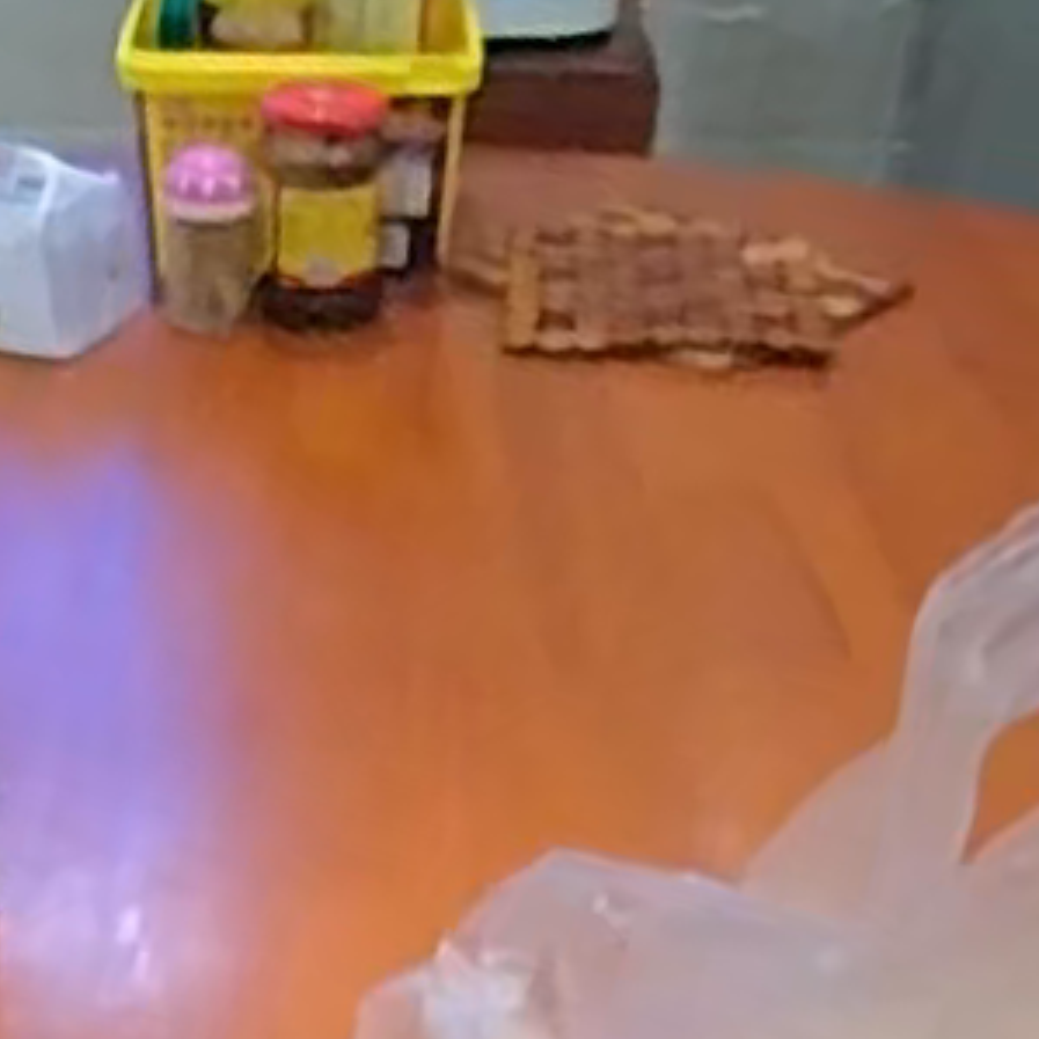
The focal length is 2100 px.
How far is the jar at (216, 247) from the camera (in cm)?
109.9
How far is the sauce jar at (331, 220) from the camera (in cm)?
108.0
